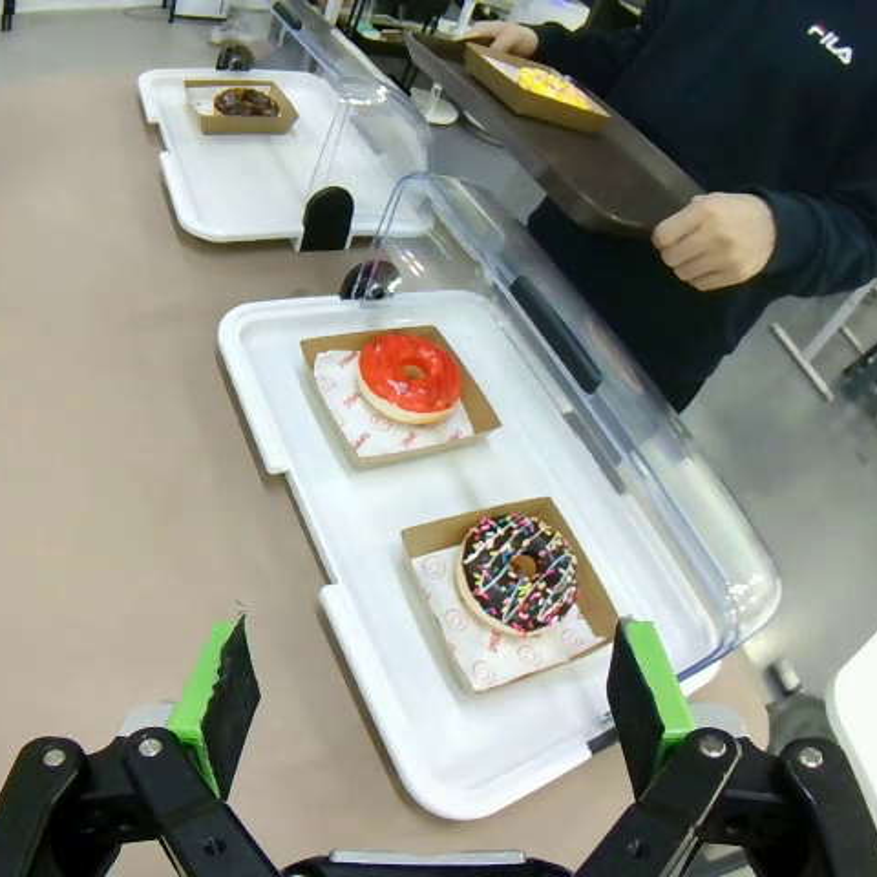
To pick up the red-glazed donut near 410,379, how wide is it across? I'd estimate 9.0 centimeters.
